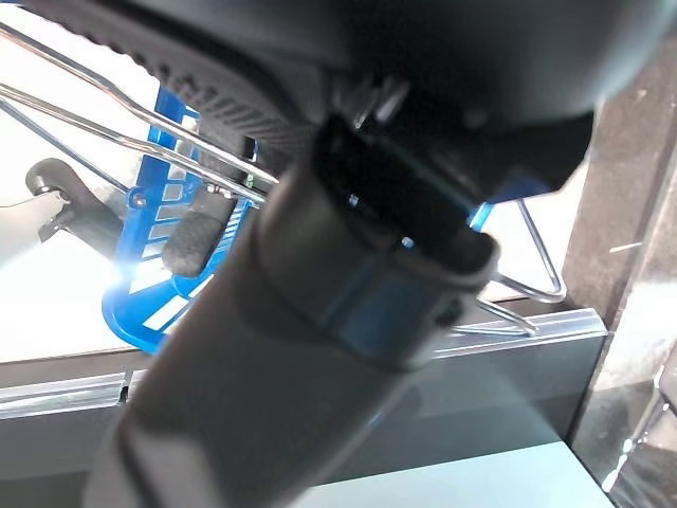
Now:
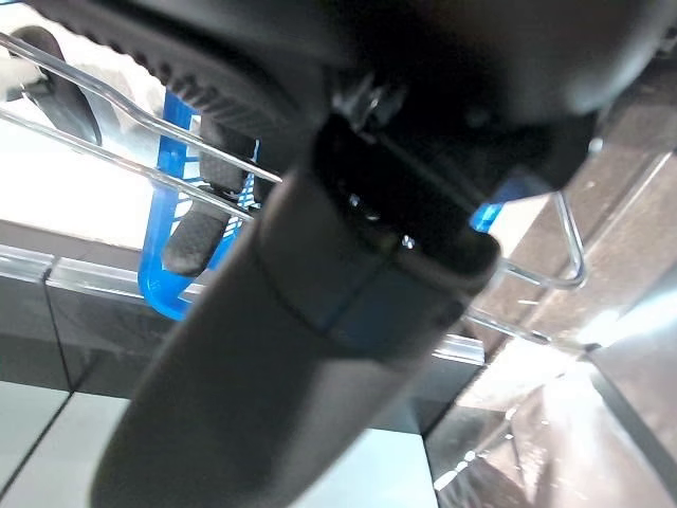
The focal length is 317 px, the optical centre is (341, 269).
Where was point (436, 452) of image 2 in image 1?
[588, 454]
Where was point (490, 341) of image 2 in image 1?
[602, 304]
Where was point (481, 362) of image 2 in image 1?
[604, 331]
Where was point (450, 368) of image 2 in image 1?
[570, 351]
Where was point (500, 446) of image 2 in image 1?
[660, 421]
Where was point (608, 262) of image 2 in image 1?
out of view
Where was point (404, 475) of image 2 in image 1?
[565, 494]
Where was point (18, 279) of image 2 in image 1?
[100, 408]
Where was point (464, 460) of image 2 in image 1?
[624, 453]
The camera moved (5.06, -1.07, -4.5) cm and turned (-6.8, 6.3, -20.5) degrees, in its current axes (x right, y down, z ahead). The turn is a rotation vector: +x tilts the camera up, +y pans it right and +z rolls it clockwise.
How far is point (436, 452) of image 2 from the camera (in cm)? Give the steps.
Match in image 1: (588, 454)
Lens distortion: small
With the camera's turn undone = (588, 454) rotated by (6.8, -6.3, 20.5) degrees = (461, 456)
Shift in x = 461 - 436 = 25 px
Pixels from centre = 461 - 341 = 120 px
Depth = (focal length * move right - pixels from centre * move ahead) / shift = (317 * 5.06 - 120 * (-4.5)) / 25 = (1604.02 - (-540)) / 25 = 2144.02 / 25 = 85.8 cm
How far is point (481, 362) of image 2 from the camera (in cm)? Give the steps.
Match in image 1: (604, 331)
Lens distortion: small
With the camera's turn undone = (604, 331) rotated by (6.8, -6.3, 20.5) degrees = (517, 363)
Shift in x = 517 - 481 = 36 px
Pixels from centre = 517 - 341 = 176 px
Depth = (focal length * move right - pixels from centre * move ahead) / shift = (317 * 5.06 - 176 * (-4.5)) / 36 = (1604.02 - (-792)) / 36 = 2396.02 / 36 = 66.6 cm
